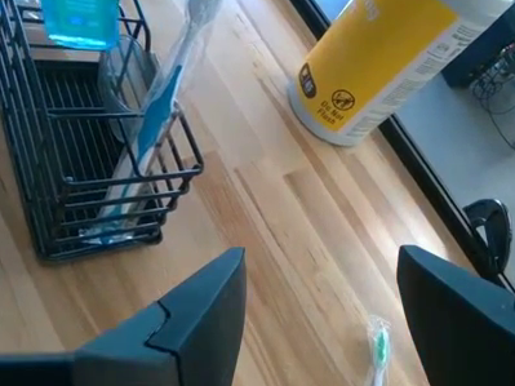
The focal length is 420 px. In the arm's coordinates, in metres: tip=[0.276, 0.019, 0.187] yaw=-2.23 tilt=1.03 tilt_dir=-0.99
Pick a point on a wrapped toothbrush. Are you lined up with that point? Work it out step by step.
Wrapped toothbrush: pixel (163, 92)
Spot straight below the gripper: (155, 376)
Gap right in the image ~ -0.044 m
Gap up in the image ~ 0.117 m
Image right, in the arm's axes = (cos(yaw), sin(yaw)) = (cos(-2.23), sin(-2.23)) = (-0.612, -0.790)
Image up, in the arm's axes = (-sin(yaw), cos(yaw)) = (0.790, -0.612)
Move = gap right * image right + gap up * image up = -0.044 * (-0.612, -0.790) + 0.117 * (0.790, -0.612) = (0.119, -0.037) m
Goal = tip + move = (0.276, 0.019) + (0.119, -0.037) = (0.395, -0.018) m
Distance to move = sqrt(0.119**2 + (-0.037)**2) = 0.125 m
Lined up (within 0.02 m)? 0.125 >= 0.02, so no
